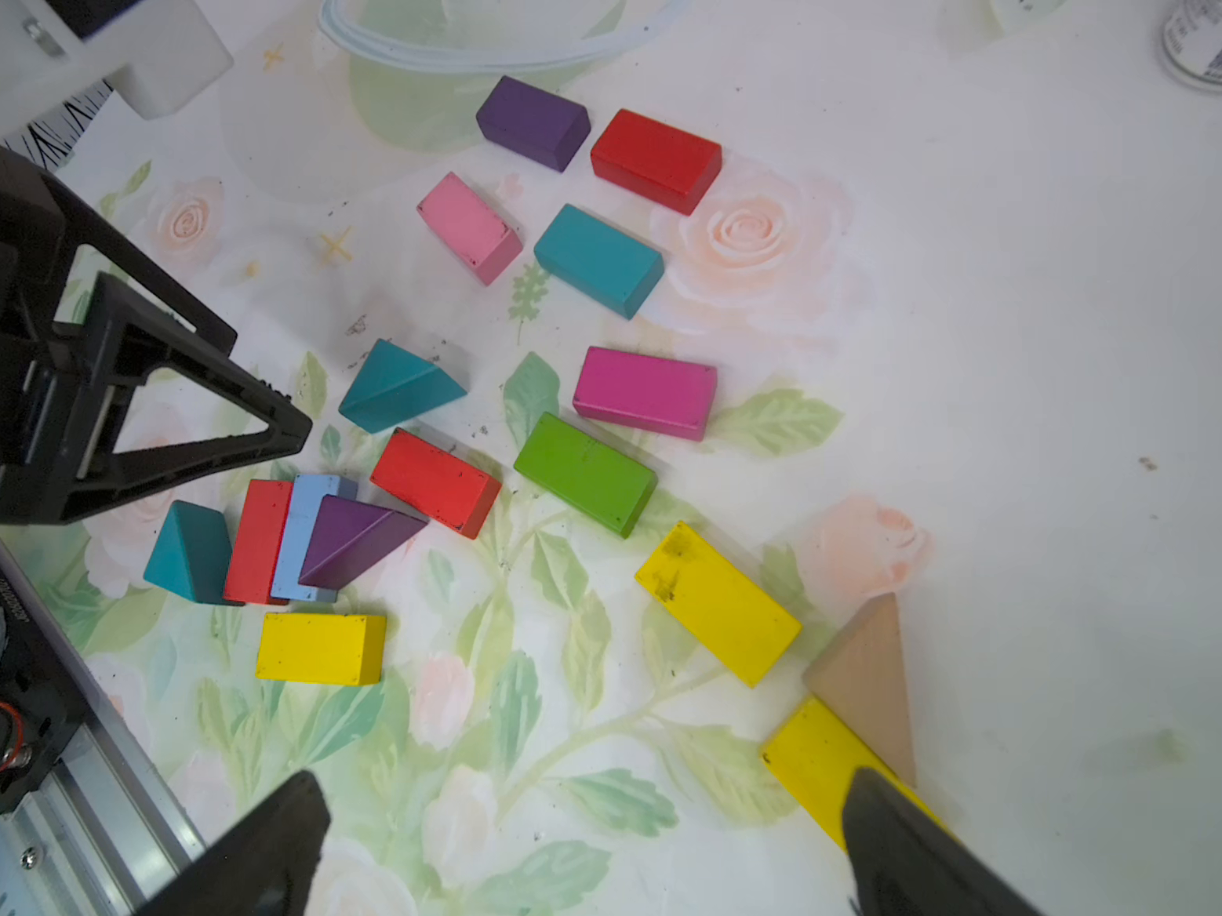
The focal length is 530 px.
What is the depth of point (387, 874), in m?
0.23
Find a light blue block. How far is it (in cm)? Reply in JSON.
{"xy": [592, 256], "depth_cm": 25.6}
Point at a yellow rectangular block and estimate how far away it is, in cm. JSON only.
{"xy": [729, 612], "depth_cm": 20.2}
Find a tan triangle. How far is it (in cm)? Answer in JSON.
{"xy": [854, 674], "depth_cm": 17.5}
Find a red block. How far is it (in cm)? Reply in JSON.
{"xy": [650, 158], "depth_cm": 26.0}
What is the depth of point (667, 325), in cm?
25.2
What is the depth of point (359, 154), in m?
0.33
